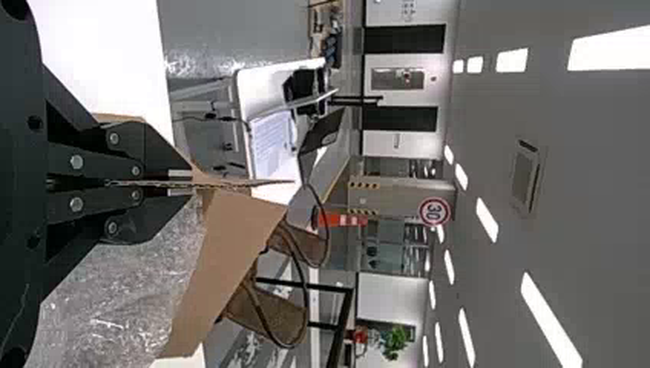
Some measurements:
1. The spot at pixel (430, 54) — depth?
9.03 m
2. Please compute the straight-line distance between the spot at pixel (282, 341) and the spot at pixel (359, 48).
9.01 m
3. For this image, determine the depth of the spot at pixel (632, 259).
2.09 m
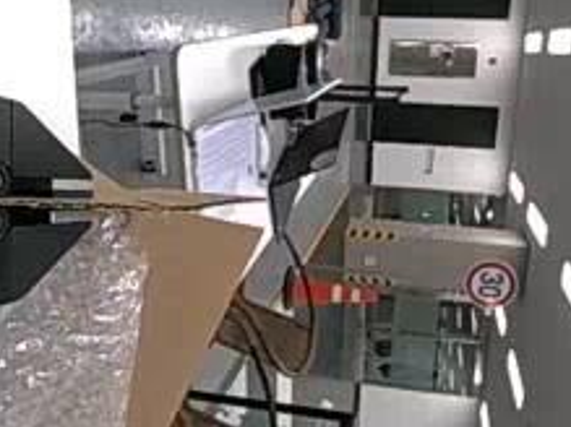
4. The spot at pixel (554, 311) — depth?
5.88 m
5. Please compute the straight-line distance between the spot at pixel (554, 311) and the spot at pixel (426, 165).
4.66 m
6. For this image, determine the depth of the spot at pixel (423, 68).
9.57 m
